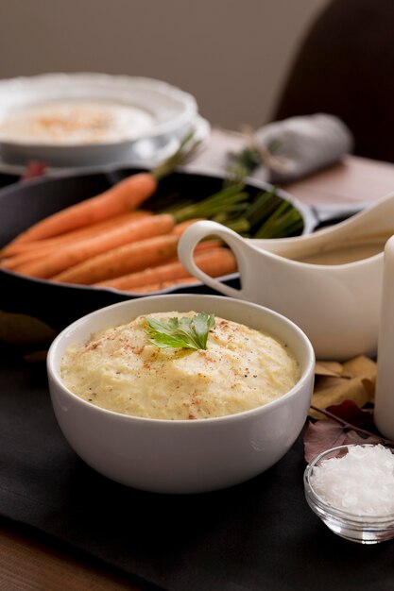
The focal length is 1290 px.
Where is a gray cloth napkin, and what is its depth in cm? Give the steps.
Location: (300, 146)
Edge pixels: (252, 171), (350, 131)
Size in pixels = sqrt((350 - 252)^2 + (171 - 131)^2) = 106 px
Real size ≈ 10.2 cm
Distance = focal length * real size / size in pixels = 1290 * 10.2 / 106 = 124.1 cm
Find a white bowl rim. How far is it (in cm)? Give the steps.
Location: (182, 422)
Edge pixels: (46, 363), (313, 367)
Size in pixels = sqrt((313 - 46)^2 + (367 - 363)^2) = 267 px
Real size ≈ 14.4 cm
Distance = focal length * real size / size in pixels = 1290 * 14.4 / 267 = 69.6 cm
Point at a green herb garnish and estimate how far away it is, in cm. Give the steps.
Location: (180, 330)
Edge pixels: (147, 332), (214, 326)
Size in pixels = sqrt((214 - 147)^2 + (332 - 326)^2) = 67 px
Real size ≈ 3.7 cm
Distance = focal length * real size / size in pixels = 1290 * 3.7 / 67 = 71.2 cm
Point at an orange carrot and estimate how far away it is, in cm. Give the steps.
Location: (110, 198)
Edge pixels: (13, 242), (197, 145)
Size in pixels = sqrt((197 - 13)^2 + (242 - 145)^2) = 208 px
Real size ≈ 16.5 cm
Distance = focal length * real size / size in pixels = 1290 * 16.5 / 208 = 102.3 cm
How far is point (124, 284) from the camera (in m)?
0.909
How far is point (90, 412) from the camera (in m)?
0.681
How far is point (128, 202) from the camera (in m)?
1.037
